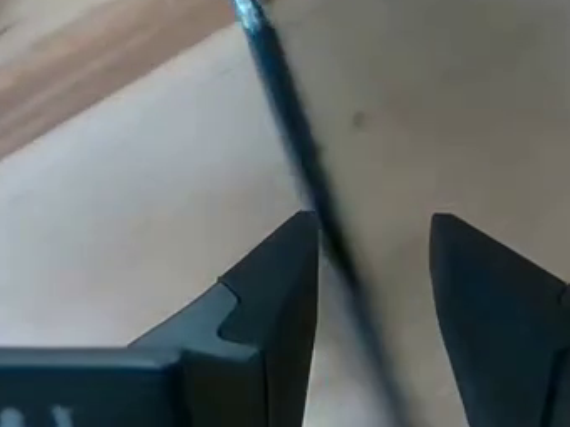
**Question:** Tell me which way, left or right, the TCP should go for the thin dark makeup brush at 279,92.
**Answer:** left

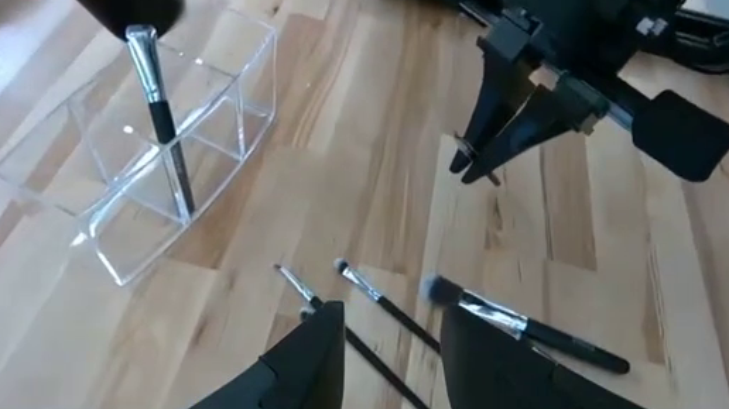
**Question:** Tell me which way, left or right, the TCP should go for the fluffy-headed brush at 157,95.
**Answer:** left

